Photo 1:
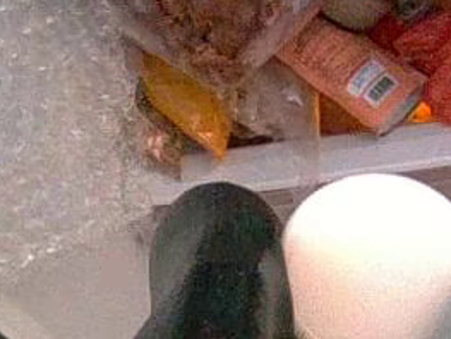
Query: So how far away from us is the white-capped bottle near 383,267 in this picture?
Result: 8.6 cm
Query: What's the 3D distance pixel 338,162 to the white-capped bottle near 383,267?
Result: 39.0 cm
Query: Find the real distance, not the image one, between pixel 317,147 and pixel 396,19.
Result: 10.7 cm
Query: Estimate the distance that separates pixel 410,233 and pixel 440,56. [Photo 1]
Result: 39.5 cm
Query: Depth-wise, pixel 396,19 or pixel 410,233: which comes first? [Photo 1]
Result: pixel 410,233
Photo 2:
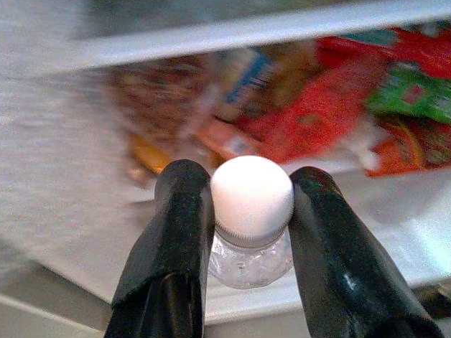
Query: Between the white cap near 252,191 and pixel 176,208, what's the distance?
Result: 2.8 cm
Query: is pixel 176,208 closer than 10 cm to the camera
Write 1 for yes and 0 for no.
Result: 1
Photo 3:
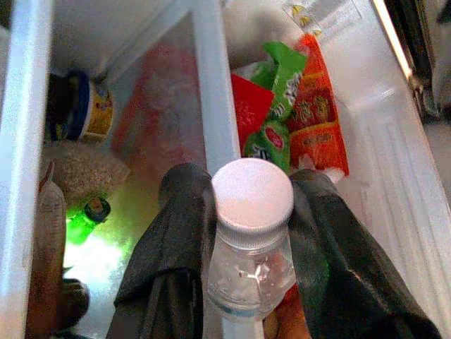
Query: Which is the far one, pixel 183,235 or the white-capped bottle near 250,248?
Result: the white-capped bottle near 250,248
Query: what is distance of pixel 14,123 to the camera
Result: 13.3 cm
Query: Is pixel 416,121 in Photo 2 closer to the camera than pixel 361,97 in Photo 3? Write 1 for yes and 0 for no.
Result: 1
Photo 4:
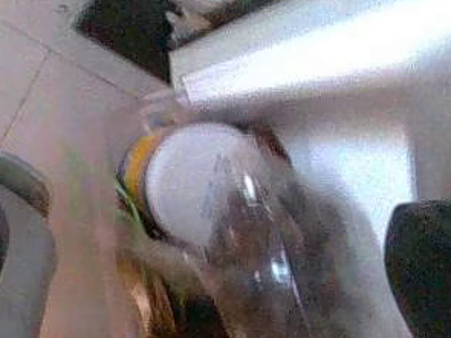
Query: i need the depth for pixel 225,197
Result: 36.7 cm
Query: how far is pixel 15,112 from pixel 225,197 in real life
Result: 25.9 cm
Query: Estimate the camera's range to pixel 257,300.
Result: 33.9 cm
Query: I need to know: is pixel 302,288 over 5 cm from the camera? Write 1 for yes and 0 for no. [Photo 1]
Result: 1
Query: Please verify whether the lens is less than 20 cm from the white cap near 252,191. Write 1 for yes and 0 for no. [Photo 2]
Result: 1
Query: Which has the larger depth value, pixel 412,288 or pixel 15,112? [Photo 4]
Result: pixel 15,112
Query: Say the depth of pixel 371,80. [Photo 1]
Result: 44.8 cm
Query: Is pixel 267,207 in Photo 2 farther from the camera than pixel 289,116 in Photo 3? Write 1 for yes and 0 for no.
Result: 0
